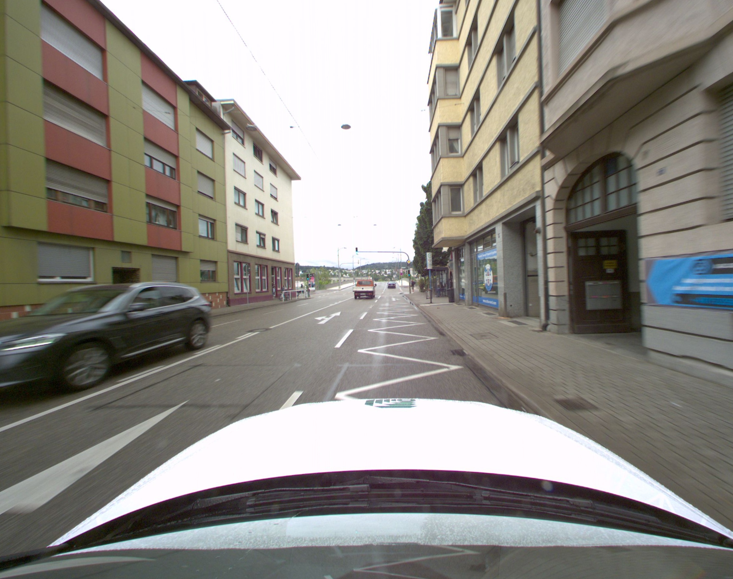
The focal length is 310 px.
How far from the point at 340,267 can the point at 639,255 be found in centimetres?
6410

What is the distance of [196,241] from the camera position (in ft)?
69.8

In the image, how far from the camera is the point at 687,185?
388 centimetres

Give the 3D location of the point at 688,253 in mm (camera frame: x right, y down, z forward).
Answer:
(4411, -477, 3930)

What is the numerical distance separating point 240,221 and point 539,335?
85.1 ft

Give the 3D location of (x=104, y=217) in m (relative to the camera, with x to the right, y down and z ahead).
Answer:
(-11.49, -3.15, 14.34)

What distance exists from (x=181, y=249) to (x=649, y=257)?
2141cm

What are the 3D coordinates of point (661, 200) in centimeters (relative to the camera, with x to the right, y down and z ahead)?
(441, -131, 429)

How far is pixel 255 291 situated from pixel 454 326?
2386 centimetres

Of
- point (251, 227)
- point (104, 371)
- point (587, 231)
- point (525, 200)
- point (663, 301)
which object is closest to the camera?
point (663, 301)

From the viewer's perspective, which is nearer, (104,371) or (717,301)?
(717,301)

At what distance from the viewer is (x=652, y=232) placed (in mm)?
4488

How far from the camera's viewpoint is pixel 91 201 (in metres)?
14.1

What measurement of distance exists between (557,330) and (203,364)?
799cm

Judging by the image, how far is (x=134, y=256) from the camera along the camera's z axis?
1620 cm

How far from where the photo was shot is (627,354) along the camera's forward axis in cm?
521

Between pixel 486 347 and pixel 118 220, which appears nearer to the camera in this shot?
pixel 486 347

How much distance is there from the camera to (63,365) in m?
5.11

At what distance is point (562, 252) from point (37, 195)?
56.9ft

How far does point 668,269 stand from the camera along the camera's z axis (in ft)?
14.0

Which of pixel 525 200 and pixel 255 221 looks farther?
pixel 255 221

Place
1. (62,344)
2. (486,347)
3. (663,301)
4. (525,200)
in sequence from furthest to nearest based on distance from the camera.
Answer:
(525,200), (486,347), (62,344), (663,301)

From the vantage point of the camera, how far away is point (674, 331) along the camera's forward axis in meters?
4.23
